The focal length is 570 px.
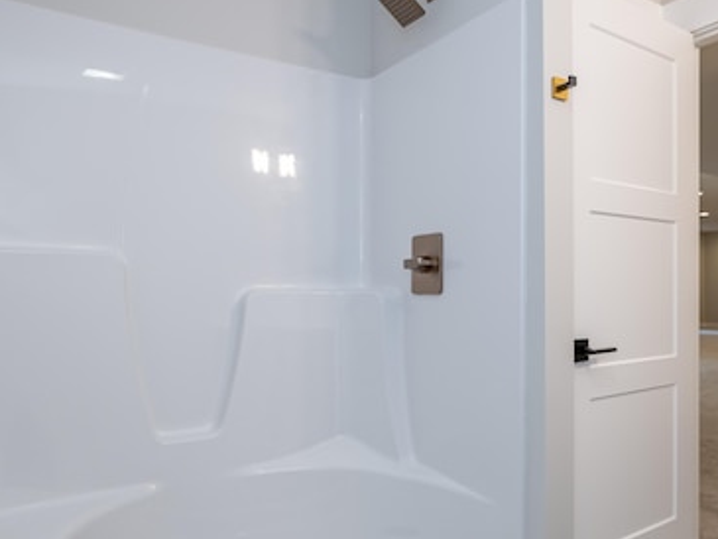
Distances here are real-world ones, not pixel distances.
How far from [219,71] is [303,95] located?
299 millimetres

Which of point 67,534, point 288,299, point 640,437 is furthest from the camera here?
point 288,299

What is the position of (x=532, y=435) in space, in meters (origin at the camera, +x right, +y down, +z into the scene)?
(0.47, 0.45, 1.46)

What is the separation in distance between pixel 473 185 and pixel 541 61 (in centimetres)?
37

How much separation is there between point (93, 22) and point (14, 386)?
3.58ft

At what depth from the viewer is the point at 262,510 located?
190 centimetres

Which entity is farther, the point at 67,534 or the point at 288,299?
the point at 288,299

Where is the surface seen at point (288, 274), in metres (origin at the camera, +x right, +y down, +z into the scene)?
(-0.25, 0.03, 2.12)

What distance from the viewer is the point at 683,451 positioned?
6.13ft

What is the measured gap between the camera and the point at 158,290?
188 cm

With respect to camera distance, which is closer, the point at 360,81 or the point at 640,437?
the point at 640,437

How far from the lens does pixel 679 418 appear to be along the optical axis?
1.87 m

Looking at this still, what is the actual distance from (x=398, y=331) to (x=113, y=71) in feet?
3.97

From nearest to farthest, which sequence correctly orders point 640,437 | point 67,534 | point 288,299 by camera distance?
point 67,534 → point 640,437 → point 288,299

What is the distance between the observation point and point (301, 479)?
1.96 meters

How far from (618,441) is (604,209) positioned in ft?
2.37

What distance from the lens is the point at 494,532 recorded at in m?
1.53

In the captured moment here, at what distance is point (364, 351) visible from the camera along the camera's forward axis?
2.11m

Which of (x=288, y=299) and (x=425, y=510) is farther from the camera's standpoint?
(x=288, y=299)

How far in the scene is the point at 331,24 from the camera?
2259 mm

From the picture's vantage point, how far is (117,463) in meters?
1.73

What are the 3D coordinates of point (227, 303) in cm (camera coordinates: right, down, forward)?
(-44, 13, 199)

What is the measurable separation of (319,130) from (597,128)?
3.23ft
